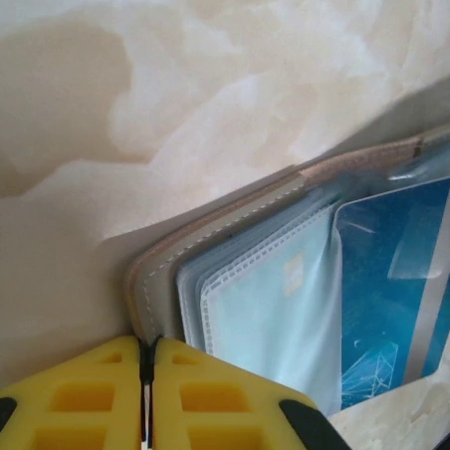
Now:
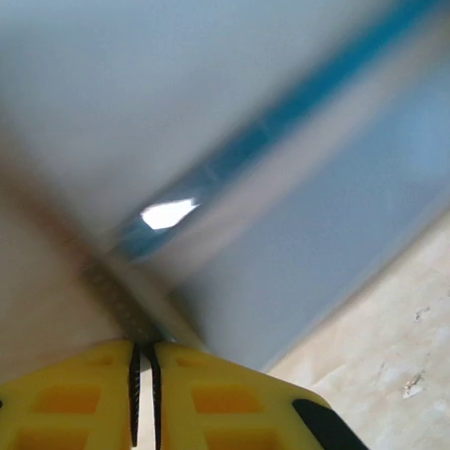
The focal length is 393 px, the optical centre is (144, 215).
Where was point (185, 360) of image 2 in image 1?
on the gripper
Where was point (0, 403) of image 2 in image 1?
on the gripper
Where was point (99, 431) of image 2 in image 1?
on the gripper
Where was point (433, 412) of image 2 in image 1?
out of view
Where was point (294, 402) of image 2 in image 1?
on the gripper
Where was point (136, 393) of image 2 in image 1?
on the gripper
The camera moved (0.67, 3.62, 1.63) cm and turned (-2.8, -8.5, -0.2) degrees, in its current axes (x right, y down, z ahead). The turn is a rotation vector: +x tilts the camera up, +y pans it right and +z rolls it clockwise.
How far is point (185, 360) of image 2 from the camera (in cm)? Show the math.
In image 1: it moves with the camera, so can't triangulate
Estimated depth ≈ 7.8 cm
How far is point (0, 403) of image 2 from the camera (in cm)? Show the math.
In image 1: it moves with the camera, so can't triangulate
Estimated depth ≈ 6.2 cm
